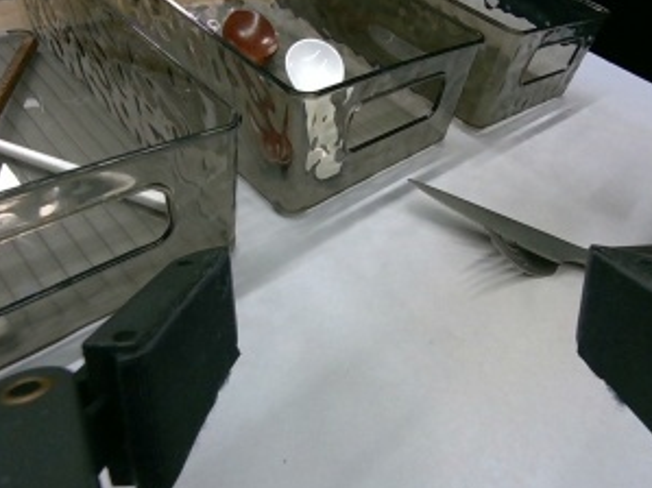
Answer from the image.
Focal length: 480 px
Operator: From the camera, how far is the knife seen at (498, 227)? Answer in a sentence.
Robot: Seen from the camera, the knife seen at (498, 227) lies at a depth of 26.1 centimeters.
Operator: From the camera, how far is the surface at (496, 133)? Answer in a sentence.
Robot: Seen from the camera, the surface at (496, 133) lies at a depth of 35.5 centimeters.
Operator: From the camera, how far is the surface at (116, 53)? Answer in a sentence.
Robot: Seen from the camera, the surface at (116, 53) lies at a depth of 25.2 centimeters.
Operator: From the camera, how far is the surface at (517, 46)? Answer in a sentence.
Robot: Seen from the camera, the surface at (517, 46) lies at a depth of 29.9 centimeters.
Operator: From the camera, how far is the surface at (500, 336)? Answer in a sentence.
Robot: Seen from the camera, the surface at (500, 336) lies at a depth of 22.5 centimeters.
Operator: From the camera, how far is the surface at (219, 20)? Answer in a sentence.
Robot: Seen from the camera, the surface at (219, 20) lies at a depth of 41.1 centimeters.
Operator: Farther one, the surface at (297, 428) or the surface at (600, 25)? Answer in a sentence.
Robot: For the surface at (297, 428) versus the surface at (600, 25), the deeper object is the surface at (600, 25).
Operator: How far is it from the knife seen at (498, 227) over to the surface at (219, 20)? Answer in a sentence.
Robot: distance from the knife seen at (498, 227) to the surface at (219, 20) is roughly 30.1 centimeters
